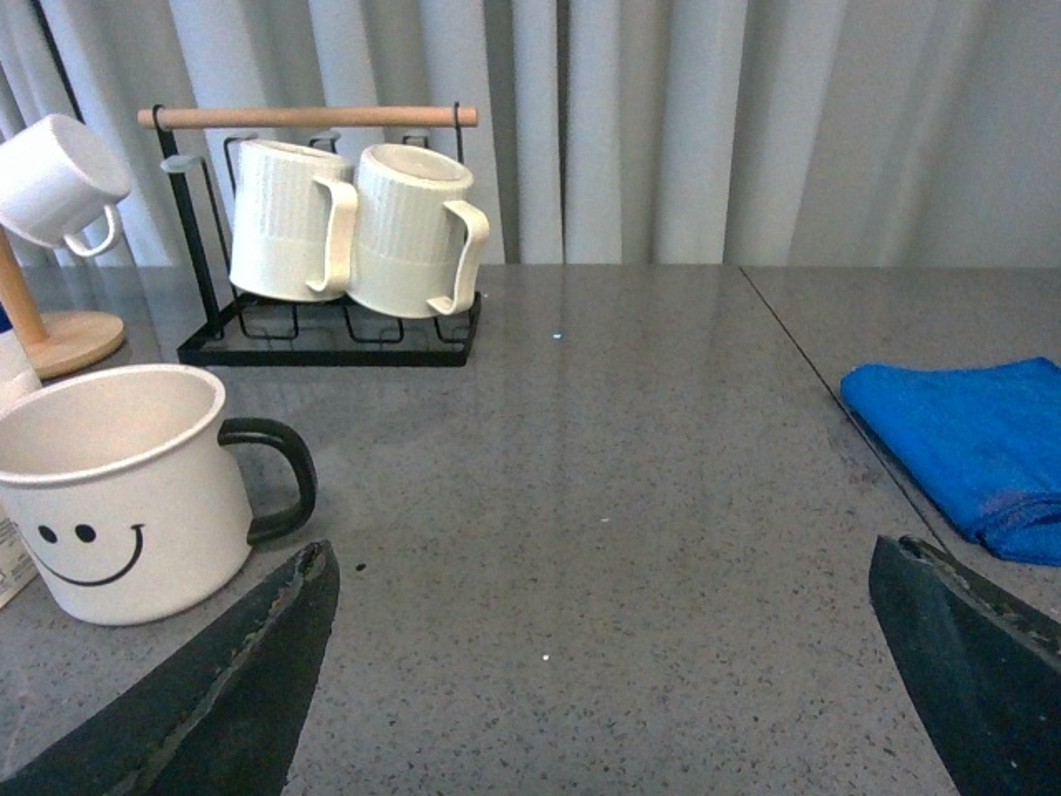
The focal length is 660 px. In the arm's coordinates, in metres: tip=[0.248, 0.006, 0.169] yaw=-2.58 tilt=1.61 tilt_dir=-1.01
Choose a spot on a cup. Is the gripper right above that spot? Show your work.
Cup: pixel (115, 488)
Spot straight below the gripper: below the picture
Error right in the picture ~ -0.168 m
Error up in the picture ~ 0.126 m
Picture right, in the arm's axes = (cos(yaw), sin(yaw)) = (cos(-2.58), sin(-2.58)) = (-0.846, -0.533)
Picture up, in the arm's axes = (-sin(yaw), cos(yaw)) = (0.533, -0.846)
Move = error right * picture right + error up * picture up = -0.168 * (-0.846, -0.533) + 0.126 * (0.533, -0.846) = (0.209, -0.017) m
New position = tip + move = (0.248, 0.006) + (0.209, -0.017) = (0.457, -0.011) m
Distance to move = sqrt(0.209**2 + (-0.017)**2) = 0.210 m
Lined up (within 0.02 m)? 0.210 >= 0.02, so no
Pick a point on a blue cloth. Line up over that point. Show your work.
Blue cloth: pixel (970, 438)
Spot straight below the gripper: below the picture
Error right in the picture ~ 0.240 m
Error up in the picture ~ 0.247 m
Picture right, in the arm's axes = (cos(yaw), sin(yaw)) = (cos(-2.58), sin(-2.58)) = (-0.846, -0.533)
Picture up, in the arm's axes = (-sin(yaw), cos(yaw)) = (0.533, -0.846)
Move = error right * picture right + error up * picture up = 0.240 * (-0.846, -0.533) + 0.247 * (0.533, -0.846) = (-0.071, -0.337) m
New position = tip + move = (0.248, 0.006) + (-0.071, -0.337) = (0.177, -0.331) m
Distance to move = sqrt((-0.071)**2 + (-0.337)**2) = 0.344 m
Lined up already (within 0.02 m)? 0.344 >= 0.02, so no
